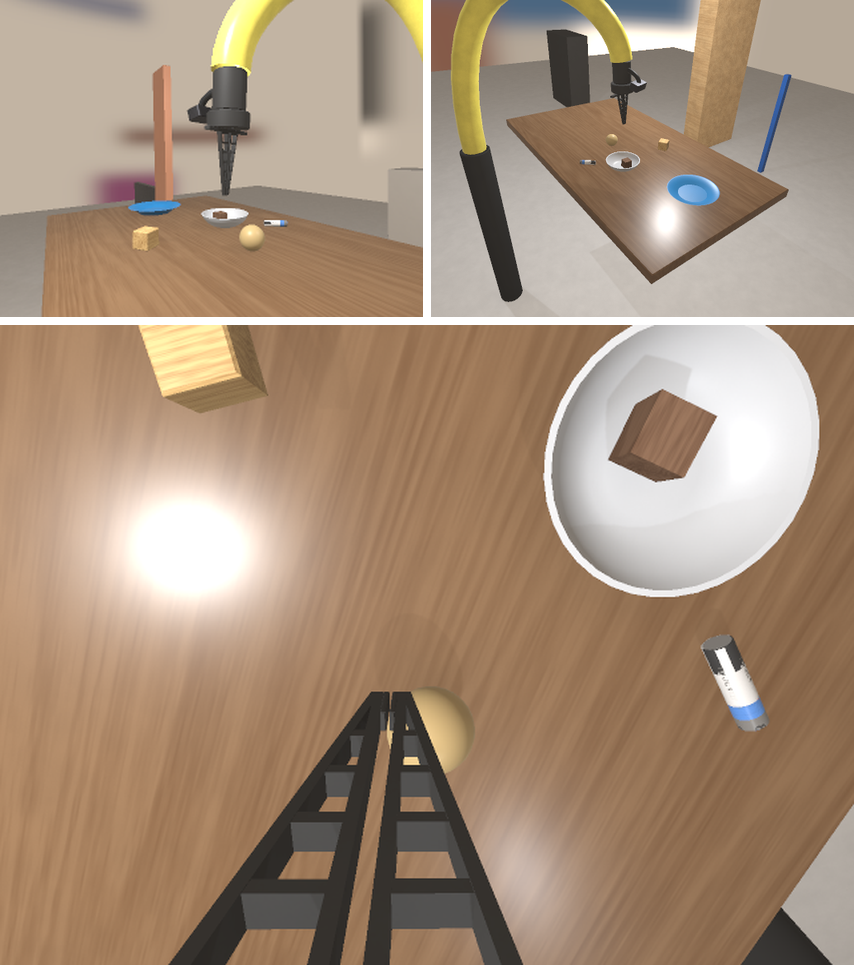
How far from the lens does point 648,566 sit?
8.27 inches

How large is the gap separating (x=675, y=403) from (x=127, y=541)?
0.818 ft

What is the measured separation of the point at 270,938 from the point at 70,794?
14.5cm

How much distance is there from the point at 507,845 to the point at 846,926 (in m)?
1.459

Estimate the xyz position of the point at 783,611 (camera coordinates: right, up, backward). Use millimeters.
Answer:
(177, 17, -229)

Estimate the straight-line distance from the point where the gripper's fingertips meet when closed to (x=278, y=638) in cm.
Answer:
11.3

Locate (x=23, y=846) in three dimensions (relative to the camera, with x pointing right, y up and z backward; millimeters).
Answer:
(-237, -119, -271)

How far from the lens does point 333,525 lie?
22.0 cm

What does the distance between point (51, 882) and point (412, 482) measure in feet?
1.035

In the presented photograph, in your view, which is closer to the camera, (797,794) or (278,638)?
(278,638)

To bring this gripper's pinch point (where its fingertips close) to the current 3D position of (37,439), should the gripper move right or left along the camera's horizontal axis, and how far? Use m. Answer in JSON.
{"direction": "left", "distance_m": 0.167}

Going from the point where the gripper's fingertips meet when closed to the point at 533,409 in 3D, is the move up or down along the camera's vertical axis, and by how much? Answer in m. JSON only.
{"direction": "up", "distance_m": 0.123}

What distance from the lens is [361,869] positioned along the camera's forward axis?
0.272 meters

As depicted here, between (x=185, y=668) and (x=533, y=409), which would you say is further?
(x=185, y=668)

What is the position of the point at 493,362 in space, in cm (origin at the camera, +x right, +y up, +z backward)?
(2.9, 12.3, -20.1)

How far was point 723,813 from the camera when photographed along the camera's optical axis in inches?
10.22

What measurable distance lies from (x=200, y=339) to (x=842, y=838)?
4.963 ft

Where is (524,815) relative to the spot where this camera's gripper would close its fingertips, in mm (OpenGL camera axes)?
(67, -79, -116)

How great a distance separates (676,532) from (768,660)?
0.086 m

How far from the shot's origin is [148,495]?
217 mm

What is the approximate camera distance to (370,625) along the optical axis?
0.764 feet

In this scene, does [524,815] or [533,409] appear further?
[524,815]

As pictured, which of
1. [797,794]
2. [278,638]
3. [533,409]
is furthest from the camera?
[797,794]

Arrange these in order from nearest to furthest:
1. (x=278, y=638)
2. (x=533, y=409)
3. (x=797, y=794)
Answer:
(x=533, y=409), (x=278, y=638), (x=797, y=794)

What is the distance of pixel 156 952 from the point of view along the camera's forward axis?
29.1cm

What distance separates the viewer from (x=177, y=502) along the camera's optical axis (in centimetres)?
21.8

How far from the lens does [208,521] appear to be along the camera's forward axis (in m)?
0.220
